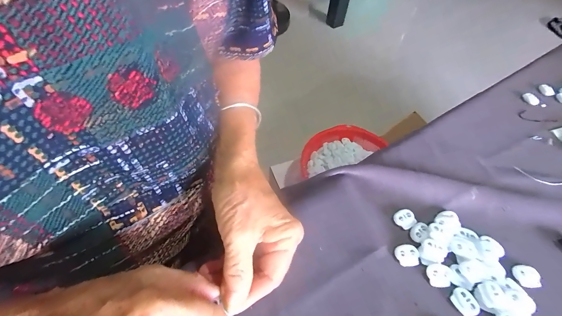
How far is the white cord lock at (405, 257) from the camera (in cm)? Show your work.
Opposite edges: (394, 254), (419, 254)
Actual span ≈ 2.4 cm
Span in pixels = 419 - 394 = 25 px
Focal length ≈ 270 px
Distance from the camera = focal length * actual span / span in pixels = 270 * 2.4 / 25 = 25.9 cm
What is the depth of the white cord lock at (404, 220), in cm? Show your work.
Opposite edges: (397, 211), (411, 227)
Actual span ≈ 2.2 cm
Span in pixels = sqrt((411 - 397)^2 + (227 - 211)^2) = 21 px
Distance from the camera = focal length * actual span / span in pixels = 270 * 2.2 / 21 = 28.3 cm
